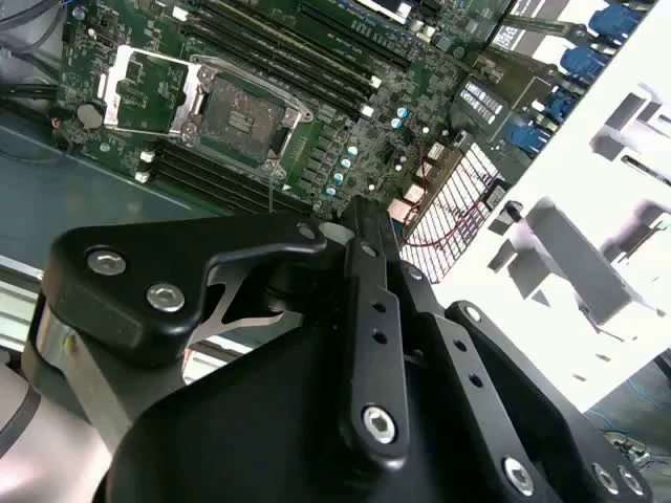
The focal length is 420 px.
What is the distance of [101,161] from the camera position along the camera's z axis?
363 millimetres

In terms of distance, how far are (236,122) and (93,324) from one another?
0.966 feet

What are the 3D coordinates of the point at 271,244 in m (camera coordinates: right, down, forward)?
(-0.015, -0.001, 0.102)

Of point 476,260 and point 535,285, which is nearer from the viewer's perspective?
point 476,260

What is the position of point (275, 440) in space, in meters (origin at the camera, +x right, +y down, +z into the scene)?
(-0.009, 0.028, 0.061)

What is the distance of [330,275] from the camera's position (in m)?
0.114

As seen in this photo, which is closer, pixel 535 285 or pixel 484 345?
pixel 484 345

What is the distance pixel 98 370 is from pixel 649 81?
1.349 feet

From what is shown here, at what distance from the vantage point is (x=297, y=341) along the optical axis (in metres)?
0.083

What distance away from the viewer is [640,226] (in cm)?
39.0

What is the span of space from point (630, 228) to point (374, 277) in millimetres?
394

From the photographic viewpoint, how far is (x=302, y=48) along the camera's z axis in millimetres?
308

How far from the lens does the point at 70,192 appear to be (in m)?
0.319

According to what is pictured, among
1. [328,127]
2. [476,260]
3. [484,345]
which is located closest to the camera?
[484,345]

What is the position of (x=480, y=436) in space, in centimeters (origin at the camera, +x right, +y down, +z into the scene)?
(2.5, 3.1, 6.9)

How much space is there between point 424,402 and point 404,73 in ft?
0.942

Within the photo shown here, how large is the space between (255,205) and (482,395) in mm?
321

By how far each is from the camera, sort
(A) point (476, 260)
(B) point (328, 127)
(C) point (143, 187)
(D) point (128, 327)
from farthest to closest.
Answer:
(C) point (143, 187) > (B) point (328, 127) > (A) point (476, 260) > (D) point (128, 327)

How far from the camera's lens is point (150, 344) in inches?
2.67

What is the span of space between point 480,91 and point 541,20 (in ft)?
0.168

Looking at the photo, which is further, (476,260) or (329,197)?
(329,197)

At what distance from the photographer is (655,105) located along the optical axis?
317mm

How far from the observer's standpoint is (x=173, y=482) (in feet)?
0.164
